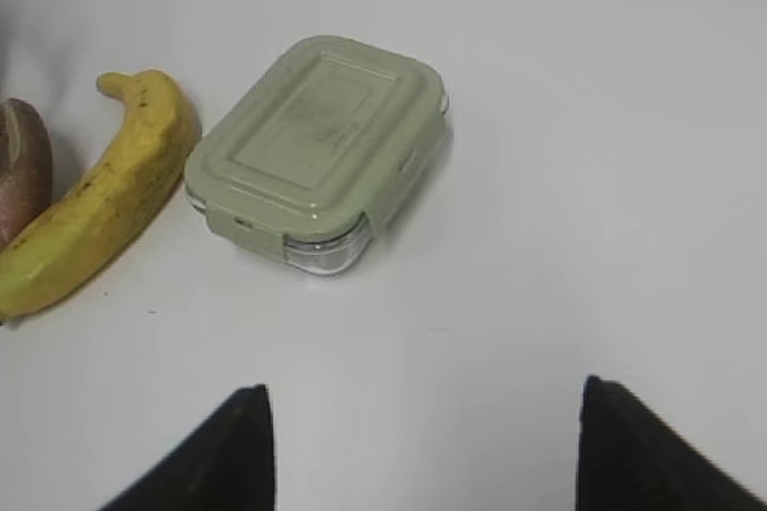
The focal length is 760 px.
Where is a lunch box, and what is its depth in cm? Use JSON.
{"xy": [318, 148], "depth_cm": 39.8}
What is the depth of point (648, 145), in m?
0.475
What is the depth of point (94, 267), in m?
0.413
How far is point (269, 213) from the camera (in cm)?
37.5
